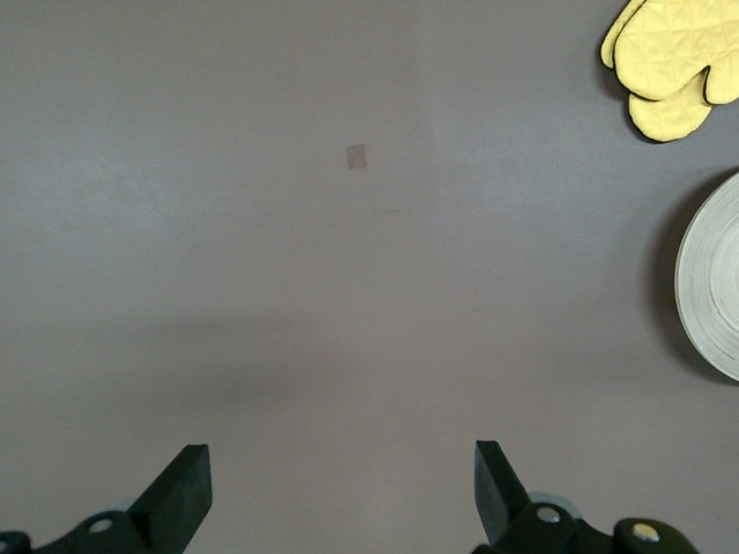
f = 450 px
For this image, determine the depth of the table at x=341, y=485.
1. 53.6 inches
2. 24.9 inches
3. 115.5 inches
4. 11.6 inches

2.

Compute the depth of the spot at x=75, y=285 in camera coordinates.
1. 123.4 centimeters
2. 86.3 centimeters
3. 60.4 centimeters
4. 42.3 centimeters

3.

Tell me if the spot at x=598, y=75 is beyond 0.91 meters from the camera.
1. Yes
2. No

2.

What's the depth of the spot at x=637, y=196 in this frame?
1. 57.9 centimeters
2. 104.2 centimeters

1.

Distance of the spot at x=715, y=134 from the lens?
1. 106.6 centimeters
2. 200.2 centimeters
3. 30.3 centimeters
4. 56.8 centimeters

4.

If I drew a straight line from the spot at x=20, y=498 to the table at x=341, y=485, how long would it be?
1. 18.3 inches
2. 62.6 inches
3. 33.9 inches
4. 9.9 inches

1.

